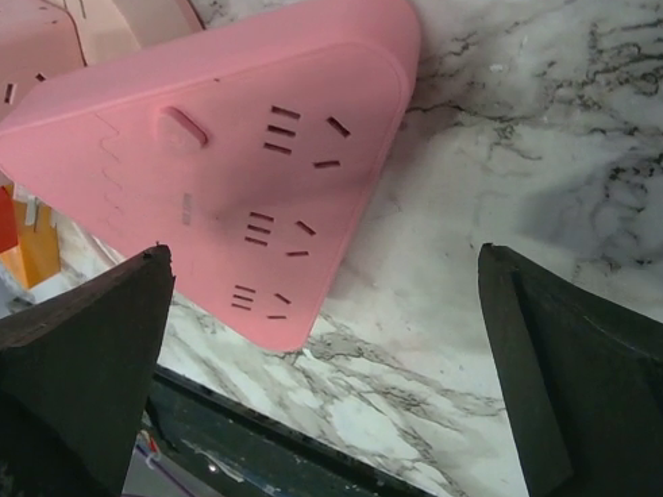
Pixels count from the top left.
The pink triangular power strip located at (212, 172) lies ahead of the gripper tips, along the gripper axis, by two centimetres.
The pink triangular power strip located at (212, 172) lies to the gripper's left.
